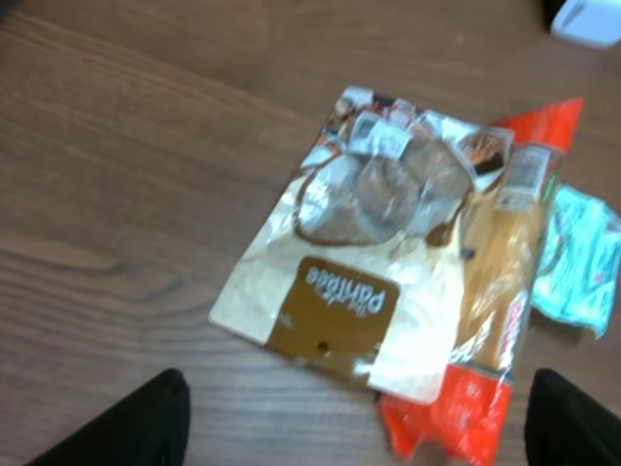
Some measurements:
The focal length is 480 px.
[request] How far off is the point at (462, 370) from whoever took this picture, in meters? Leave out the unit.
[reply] 0.292
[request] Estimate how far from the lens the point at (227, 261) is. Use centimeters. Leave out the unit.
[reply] 33.8
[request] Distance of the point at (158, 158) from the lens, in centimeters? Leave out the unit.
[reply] 35.5
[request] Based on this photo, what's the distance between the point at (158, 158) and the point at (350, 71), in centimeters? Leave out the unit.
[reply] 18.3
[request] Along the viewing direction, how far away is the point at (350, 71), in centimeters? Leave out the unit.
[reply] 41.9
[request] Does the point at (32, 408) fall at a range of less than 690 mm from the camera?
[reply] Yes.
